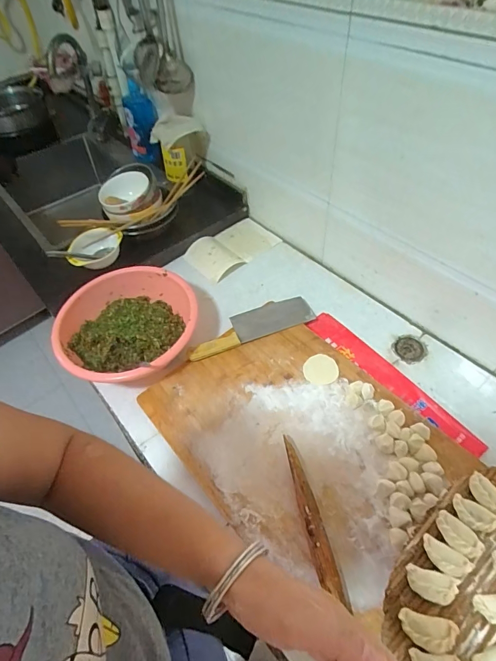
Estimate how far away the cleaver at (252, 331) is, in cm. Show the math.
Edges: (189, 357), (314, 312)
Real span across the line of sight: about 28.7 cm
Apparent span = sqrt((314 - 189)^2 + (357 - 312)^2) = 133 px
Focal length: about 380 px
Distance from the camera = focal length * real span / apparent span = 380 * 28.7 / 133 = 82.0 cm
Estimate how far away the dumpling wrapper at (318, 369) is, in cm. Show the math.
Edges: (302, 370), (339, 370)
Real span across the line of sight: about 7.3 cm
Apparent span = 339 - 302 = 37 px
Distance from the camera = focal length * real span / apparent span = 380 * 7.3 / 37 = 75.0 cm
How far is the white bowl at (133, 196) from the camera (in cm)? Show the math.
Edges: (103, 212), (156, 179)
Real span across the line of sight: about 15.8 cm
Apparent span = sqrt((156 - 103)^2 + (212 - 179)^2) = 62 px
Distance from the camera = focal length * real span / apparent span = 380 * 15.8 / 62 = 96.8 cm
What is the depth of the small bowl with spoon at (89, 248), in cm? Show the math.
Edges: (46, 251), (112, 264)
Real span across the line of sight: about 16.7 cm
Apparent span = sqrt((112 - 46)^2 + (264 - 251)^2) = 67 px
Distance from the camera = focal length * real span / apparent span = 380 * 16.7 / 67 = 94.7 cm
